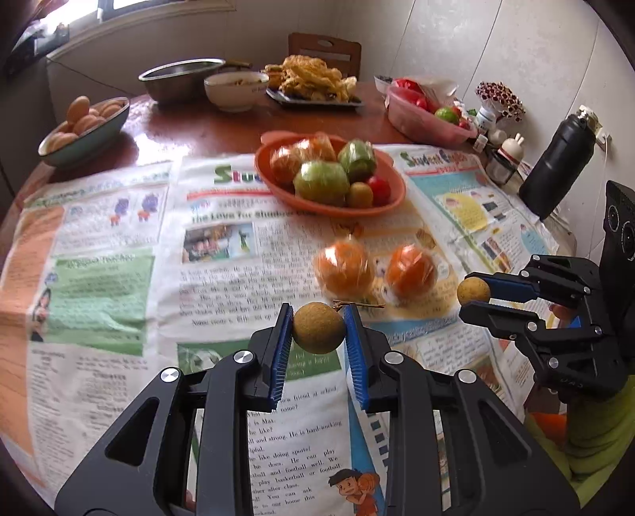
Tell which is farther away: the wooden chair near 326,52 or the steel basin near 181,81.
[A] the wooden chair
[B] the steel basin
A

Based on this photo, what's the distance between the orange fruit bowl near 329,174 and the wooden chair near 326,52?
[A] 255.6 centimetres
[B] 116.7 centimetres
B

How much distance separates the camera from the orange fruit bowl near 329,174?
[A] 91.6 centimetres
[B] 20.2 centimetres
[C] 43.1 centimetres
B

Which is nearer to the camera, would you say: the point at 494,112 or the point at 460,245?
[A] the point at 460,245
[B] the point at 494,112
A

How much distance separates the camera from the point at 275,146?
[A] 24.6 centimetres
[B] 5.5 centimetres
[C] 2.6 centimetres
[D] 11.6 centimetres
A

Estimate the camera's range to the point at 154,124.
[A] 92.5 centimetres
[B] 52.8 centimetres
[C] 30.2 centimetres
[D] 162.1 centimetres
C

